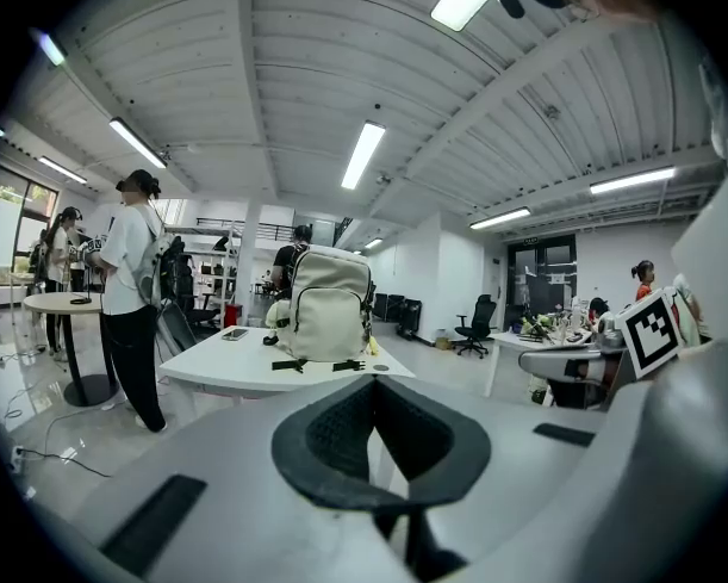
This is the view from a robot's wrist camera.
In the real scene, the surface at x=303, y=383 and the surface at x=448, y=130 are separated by 239.8 centimetres, point to point.
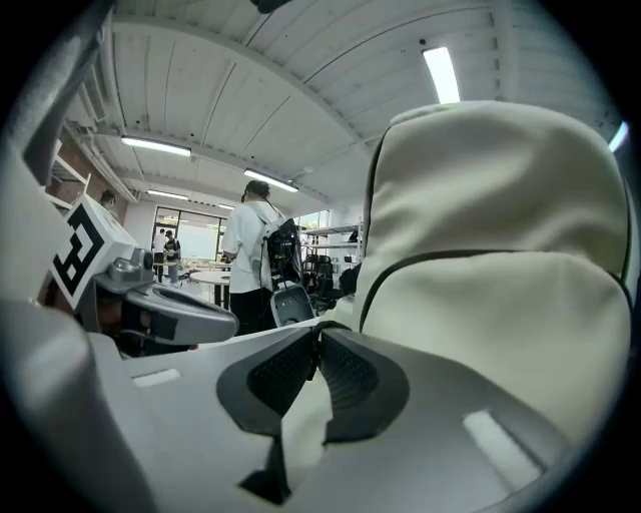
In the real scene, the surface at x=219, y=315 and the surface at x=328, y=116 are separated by 212.4 centimetres, point to point.
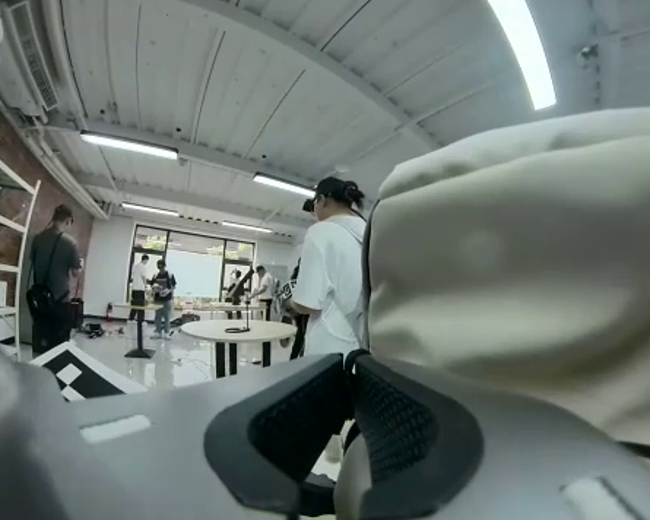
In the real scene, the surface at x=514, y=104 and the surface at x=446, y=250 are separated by 276.6 centimetres, point to point.
